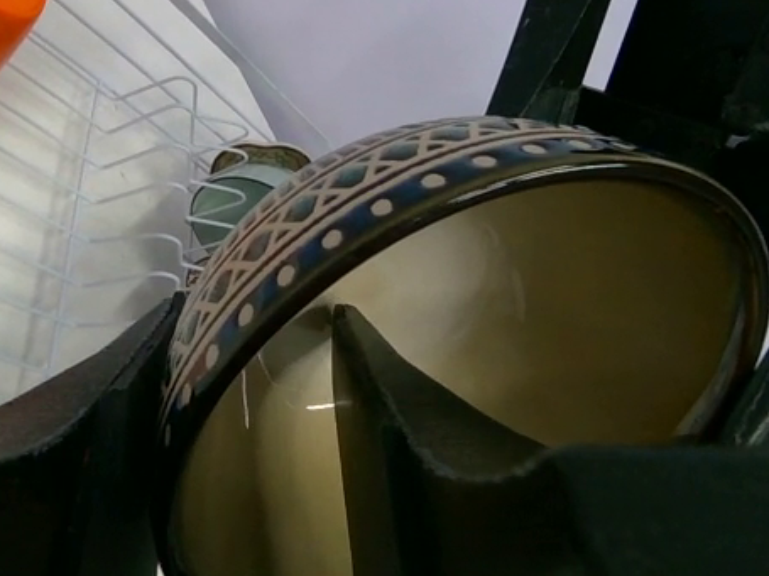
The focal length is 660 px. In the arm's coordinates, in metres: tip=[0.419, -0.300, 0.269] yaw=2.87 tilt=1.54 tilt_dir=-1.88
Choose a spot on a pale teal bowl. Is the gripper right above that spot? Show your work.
Pale teal bowl: pixel (239, 174)
Where the gripper would land: (260, 315)
Error right in the picture ≈ 0.173 m (as if seen from straight overhead; perspective puts the point's pixel left of the landing spot)
Error up in the picture ≈ 0.253 m
Picture right, in the arm's axes = (cos(yaw), sin(yaw)) = (cos(2.87), sin(2.87)) = (-0.963, 0.268)
Picture up, in the arm's axes = (-sin(yaw), cos(yaw)) = (-0.268, -0.963)
Move = error right × picture right + error up × picture up = 0.173 × (-0.963, 0.268) + 0.253 × (-0.268, -0.963) = (-0.234, -0.197) m
Target = tip + move = (0.419, -0.300) + (-0.234, -0.197) = (0.185, -0.497) m
Length of the move = √((-0.234)² + (-0.197)²) = 0.306 m
Lined up (within 0.02 m)? 0.306 ≥ 0.02, so no
